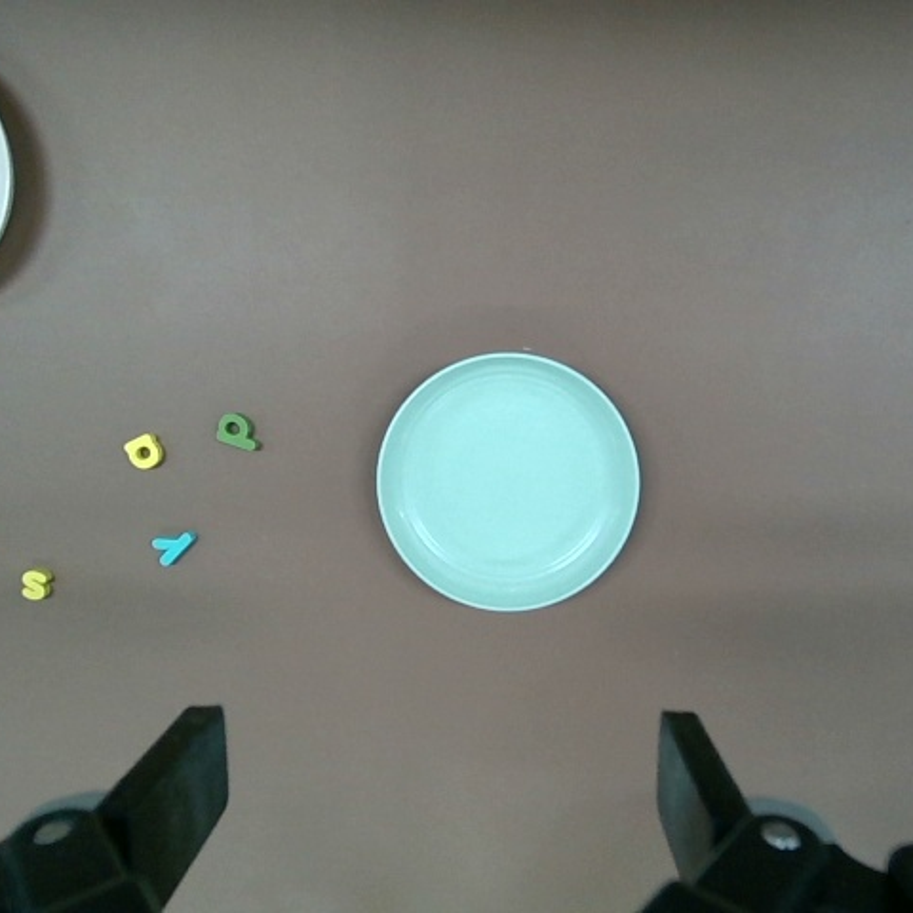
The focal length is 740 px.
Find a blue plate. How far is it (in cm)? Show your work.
Pixel: (506, 457)
Edge pixels: (377, 483), (638, 483)
Apparent span = 638 - 377 = 261 px
Actual span ≈ 19.7 cm
Depth = focal length * actual span / apparent span = 740 * 19.7 / 261 = 55.9 cm
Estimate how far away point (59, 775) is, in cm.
63.3
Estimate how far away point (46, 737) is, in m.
0.628
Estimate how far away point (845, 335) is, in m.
0.557
